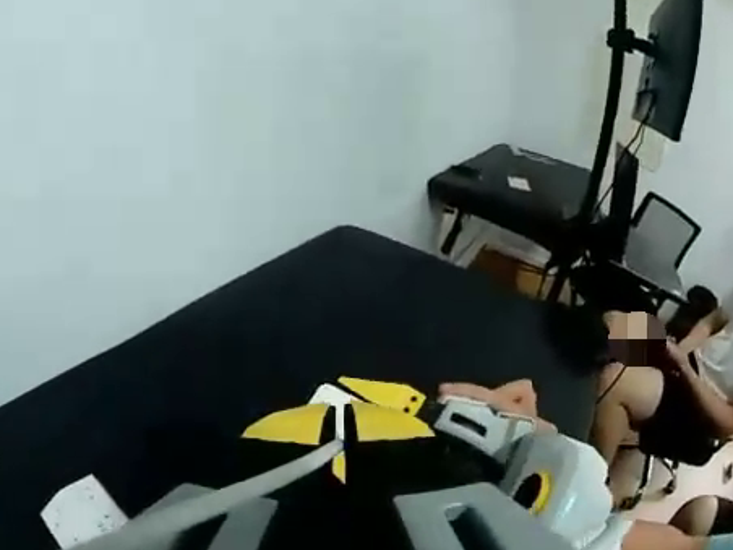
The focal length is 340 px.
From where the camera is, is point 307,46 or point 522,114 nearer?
point 307,46

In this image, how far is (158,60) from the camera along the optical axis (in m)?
0.35

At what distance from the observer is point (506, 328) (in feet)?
1.93

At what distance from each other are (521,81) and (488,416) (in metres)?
2.26

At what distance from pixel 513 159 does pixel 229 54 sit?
163.3cm

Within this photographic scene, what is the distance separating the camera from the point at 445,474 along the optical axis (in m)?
0.07

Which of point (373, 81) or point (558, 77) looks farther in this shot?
point (558, 77)

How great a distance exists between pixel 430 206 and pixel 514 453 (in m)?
1.23

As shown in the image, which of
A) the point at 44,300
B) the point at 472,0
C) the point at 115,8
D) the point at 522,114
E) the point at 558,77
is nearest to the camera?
the point at 115,8

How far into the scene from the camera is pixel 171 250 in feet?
1.66

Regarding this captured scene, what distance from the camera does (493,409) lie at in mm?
197

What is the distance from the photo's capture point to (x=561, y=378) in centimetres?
48.7

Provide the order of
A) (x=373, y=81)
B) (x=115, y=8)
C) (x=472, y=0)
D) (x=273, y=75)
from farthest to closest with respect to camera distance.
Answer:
(x=472, y=0)
(x=373, y=81)
(x=273, y=75)
(x=115, y=8)

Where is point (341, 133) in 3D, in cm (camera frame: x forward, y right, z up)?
(74.9, -5.4, 32.6)

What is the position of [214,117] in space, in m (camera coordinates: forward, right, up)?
(0.475, -0.242, 0.254)

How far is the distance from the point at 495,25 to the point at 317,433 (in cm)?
189.4

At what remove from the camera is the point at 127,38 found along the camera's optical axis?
0.953 feet

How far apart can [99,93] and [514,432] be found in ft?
1.84

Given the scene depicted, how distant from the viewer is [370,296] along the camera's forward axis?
0.64 metres

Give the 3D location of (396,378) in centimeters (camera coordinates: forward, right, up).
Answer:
(48.6, 4.6, -15.2)

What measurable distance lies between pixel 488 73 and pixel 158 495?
6.155 ft

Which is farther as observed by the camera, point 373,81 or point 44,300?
point 373,81

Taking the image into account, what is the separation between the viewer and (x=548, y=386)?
18.72 inches
